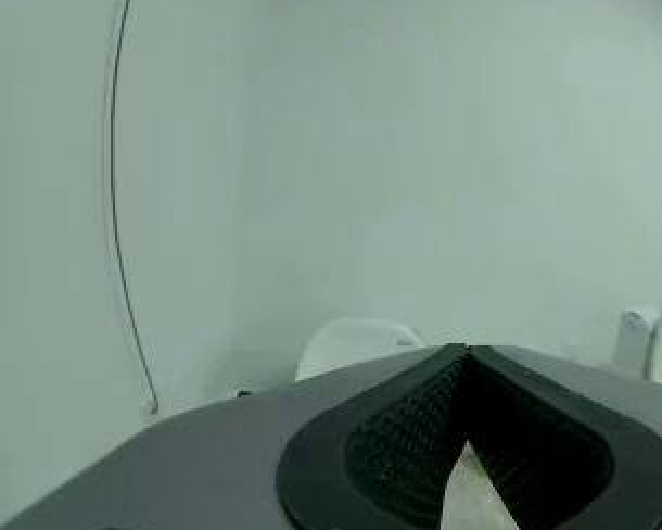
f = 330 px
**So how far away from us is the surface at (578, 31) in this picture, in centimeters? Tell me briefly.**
Depth: 90.7 cm.

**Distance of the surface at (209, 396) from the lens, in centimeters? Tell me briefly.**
142.2 cm from the camera.

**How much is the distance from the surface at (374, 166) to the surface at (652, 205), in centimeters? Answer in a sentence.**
That's roughly 137.3 cm.

